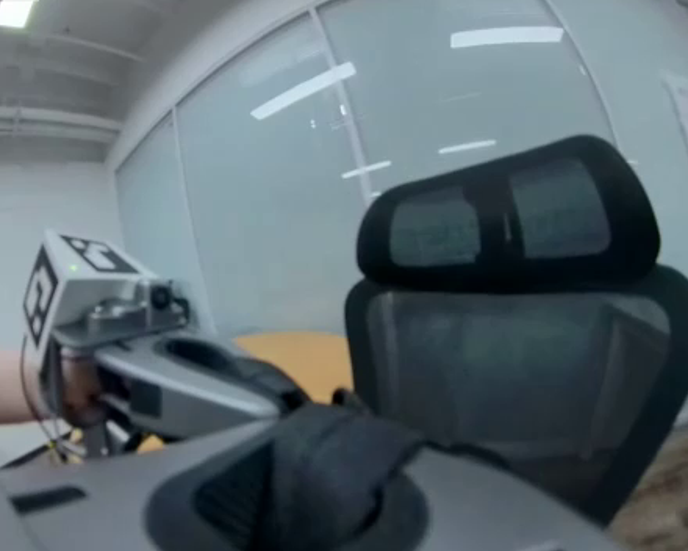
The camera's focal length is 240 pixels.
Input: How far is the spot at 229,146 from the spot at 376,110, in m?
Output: It's about 0.768 m.
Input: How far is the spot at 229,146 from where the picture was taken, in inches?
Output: The depth is 43.9 in.
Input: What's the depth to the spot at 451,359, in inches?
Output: 13.4 in or so.
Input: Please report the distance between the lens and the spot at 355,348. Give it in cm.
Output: I'd estimate 43.6 cm.
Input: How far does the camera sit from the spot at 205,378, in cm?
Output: 9.4 cm.
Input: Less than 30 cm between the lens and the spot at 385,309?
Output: No
